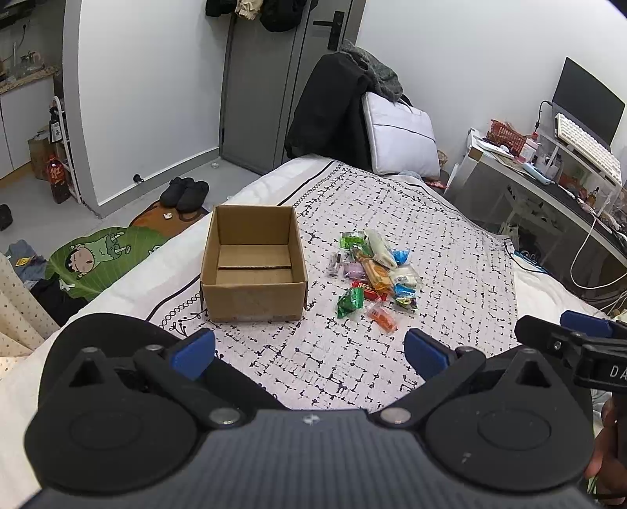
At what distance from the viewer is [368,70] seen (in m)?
0.763

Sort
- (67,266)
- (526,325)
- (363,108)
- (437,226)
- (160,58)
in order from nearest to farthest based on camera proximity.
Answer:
(526,325) → (437,226) → (363,108) → (67,266) → (160,58)

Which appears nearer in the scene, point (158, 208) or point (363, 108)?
point (363, 108)

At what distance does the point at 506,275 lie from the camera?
2.095ft

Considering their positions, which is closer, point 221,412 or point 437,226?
point 221,412

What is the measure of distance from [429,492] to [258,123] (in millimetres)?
1719

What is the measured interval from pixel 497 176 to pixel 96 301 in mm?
1377

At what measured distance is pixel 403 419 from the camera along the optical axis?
0.190ft

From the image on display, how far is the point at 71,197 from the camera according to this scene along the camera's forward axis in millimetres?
1228

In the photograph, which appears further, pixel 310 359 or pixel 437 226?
pixel 437 226

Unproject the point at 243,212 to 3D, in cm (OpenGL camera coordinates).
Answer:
(-12.5, 9.1, -52.6)

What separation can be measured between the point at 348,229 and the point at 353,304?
0.799 ft

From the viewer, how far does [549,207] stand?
90.9 centimetres

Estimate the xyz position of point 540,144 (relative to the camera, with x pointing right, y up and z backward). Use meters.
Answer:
(0.841, 0.426, -0.753)

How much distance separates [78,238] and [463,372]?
1.498m

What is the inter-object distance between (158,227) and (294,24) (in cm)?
117.0

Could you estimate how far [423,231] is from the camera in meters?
0.704

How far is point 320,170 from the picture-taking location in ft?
2.769

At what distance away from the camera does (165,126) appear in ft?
4.234

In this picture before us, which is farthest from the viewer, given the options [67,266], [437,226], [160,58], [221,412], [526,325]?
[160,58]

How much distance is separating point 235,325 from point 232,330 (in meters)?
0.013

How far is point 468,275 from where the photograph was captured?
0.602 meters

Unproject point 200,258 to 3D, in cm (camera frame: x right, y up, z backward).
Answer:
(-21.0, 0.5, -53.2)
